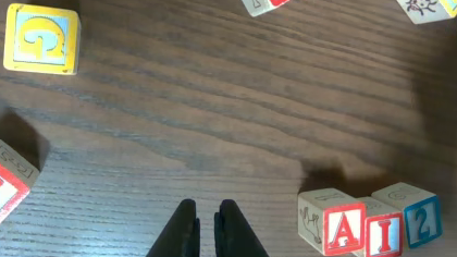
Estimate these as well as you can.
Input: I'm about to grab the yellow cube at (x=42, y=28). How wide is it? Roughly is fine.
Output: around 3 cm
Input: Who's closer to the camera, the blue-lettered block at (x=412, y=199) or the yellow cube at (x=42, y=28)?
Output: the yellow cube
